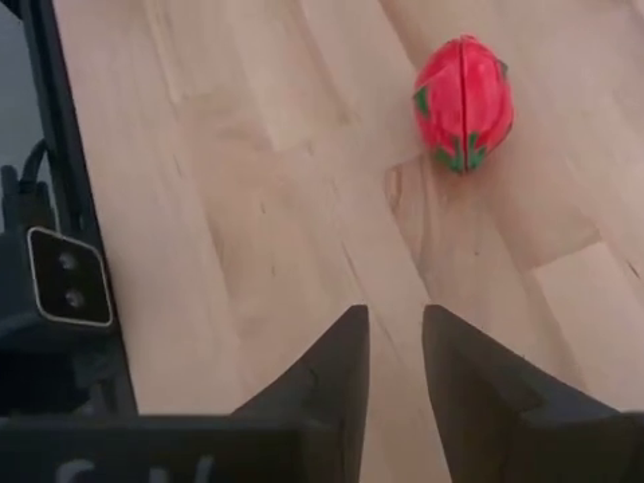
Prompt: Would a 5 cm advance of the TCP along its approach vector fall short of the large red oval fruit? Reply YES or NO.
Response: YES

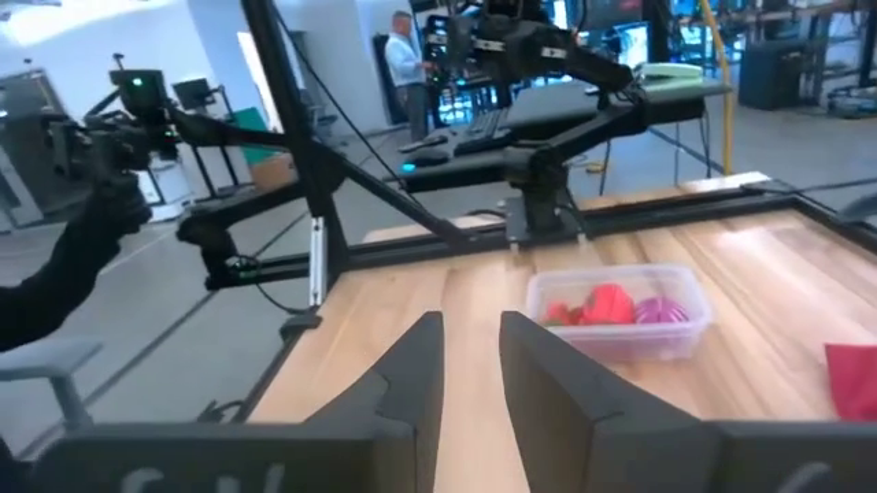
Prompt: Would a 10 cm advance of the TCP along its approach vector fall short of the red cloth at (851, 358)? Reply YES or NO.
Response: YES

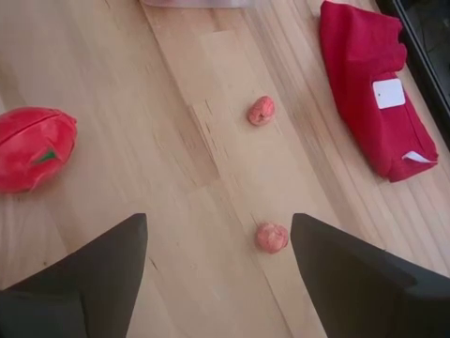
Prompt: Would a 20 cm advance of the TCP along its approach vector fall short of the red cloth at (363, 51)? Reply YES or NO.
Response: YES

